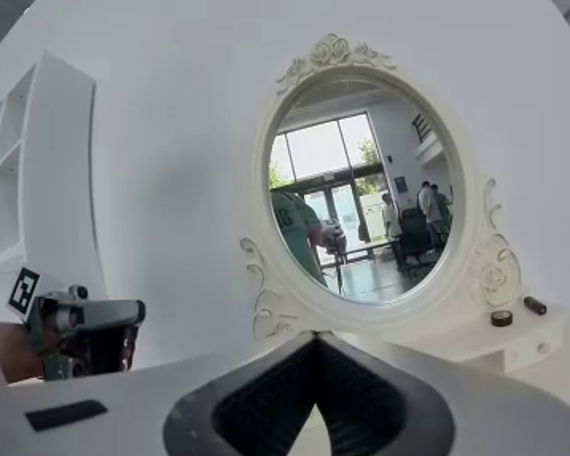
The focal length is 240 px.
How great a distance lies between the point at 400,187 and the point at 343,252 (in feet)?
0.722

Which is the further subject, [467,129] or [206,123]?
[206,123]

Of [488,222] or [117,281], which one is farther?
[117,281]

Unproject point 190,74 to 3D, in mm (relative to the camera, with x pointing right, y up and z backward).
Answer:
(-292, 452, -626)

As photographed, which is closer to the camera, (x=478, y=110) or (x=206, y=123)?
(x=478, y=110)

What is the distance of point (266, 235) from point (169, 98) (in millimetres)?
516

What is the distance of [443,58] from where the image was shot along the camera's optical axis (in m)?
0.455

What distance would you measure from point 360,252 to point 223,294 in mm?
359

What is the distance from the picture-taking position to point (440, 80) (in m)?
0.459

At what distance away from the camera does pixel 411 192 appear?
1.792 ft

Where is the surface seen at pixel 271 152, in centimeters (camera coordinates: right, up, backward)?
(-3.5, 18.5, -57.4)

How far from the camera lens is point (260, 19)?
0.575 meters

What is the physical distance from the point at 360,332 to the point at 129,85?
3.398 ft

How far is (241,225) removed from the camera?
1.922 feet

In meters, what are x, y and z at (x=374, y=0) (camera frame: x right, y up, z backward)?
(0.242, 0.654, -0.498)

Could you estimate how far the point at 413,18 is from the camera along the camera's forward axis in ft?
1.543

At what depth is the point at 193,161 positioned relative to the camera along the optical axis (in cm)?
61.9

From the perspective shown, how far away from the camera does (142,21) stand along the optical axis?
697 millimetres

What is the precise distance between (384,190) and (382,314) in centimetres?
30.1

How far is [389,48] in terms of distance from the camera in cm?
48.1

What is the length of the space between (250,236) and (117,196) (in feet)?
1.594
